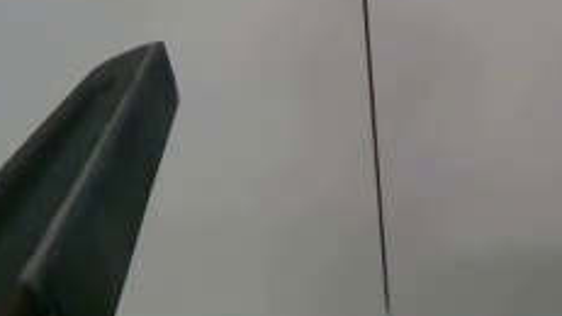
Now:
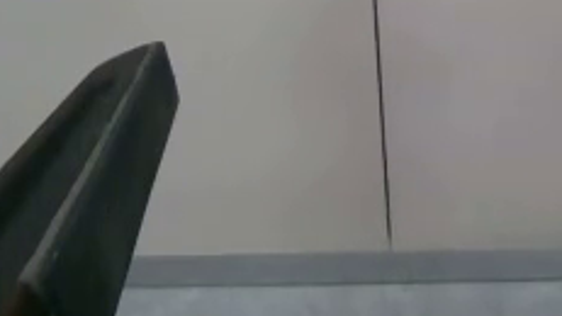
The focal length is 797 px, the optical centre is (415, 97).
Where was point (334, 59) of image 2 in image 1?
[324, 124]
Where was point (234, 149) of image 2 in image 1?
[214, 218]
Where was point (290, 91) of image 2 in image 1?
[275, 158]
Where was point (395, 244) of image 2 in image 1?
out of view
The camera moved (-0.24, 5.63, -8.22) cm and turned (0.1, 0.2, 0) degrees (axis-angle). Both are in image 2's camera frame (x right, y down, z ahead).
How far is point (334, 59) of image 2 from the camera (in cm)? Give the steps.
In image 1: (324, 124)
Lens distortion: small
Without the rotation = (324, 124) rotated by (-0.1, -0.2, 0) degrees = (321, 125)
Parallax in y = 125 - 59 = 66 px
Pixels from centre = 125 - 97 = 28 px
Depth = (focal length · move down - pixels from centre · move ahead) / parallax = (797 · 5.63 - 28 · (-8.22)) / 66 = (4487.11 - (-230.16)) / 66 = 4717.27 / 66 = 71.5 cm
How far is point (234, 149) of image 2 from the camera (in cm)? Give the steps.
In image 1: (214, 218)
Lens distortion: small
Without the rotation = (214, 218) rotated by (-0.1, -0.2, 0) degrees = (211, 220)
Parallax in y = 220 - 149 = 71 px
Pixels from centre = 220 - 97 = 123 px
Depth = (focal length · move down - pixels from centre · move ahead) / parallax = (797 · 5.63 - 123 · (-8.22)) / 71 = (4487.11 - (-1011.06)) / 71 = 5498.17 / 71 = 77.4 cm
